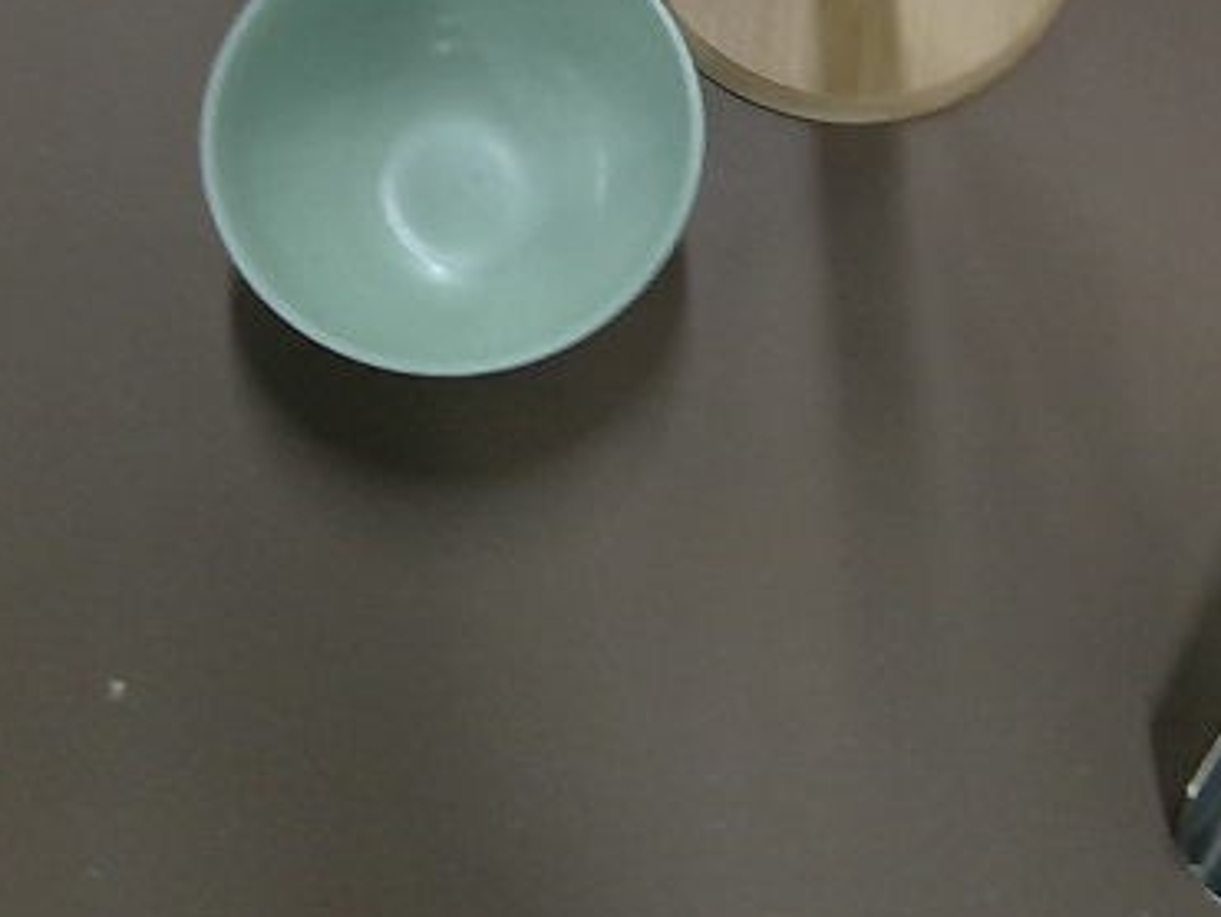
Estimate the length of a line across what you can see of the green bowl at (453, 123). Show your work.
True size ≈ 13.4 cm
Edge pixels: (202, 138), (701, 138)
Size in pixels = 701 − 202 = 499 px
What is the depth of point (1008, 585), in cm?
44.4
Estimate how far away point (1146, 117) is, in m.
0.477
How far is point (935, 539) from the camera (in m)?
0.446
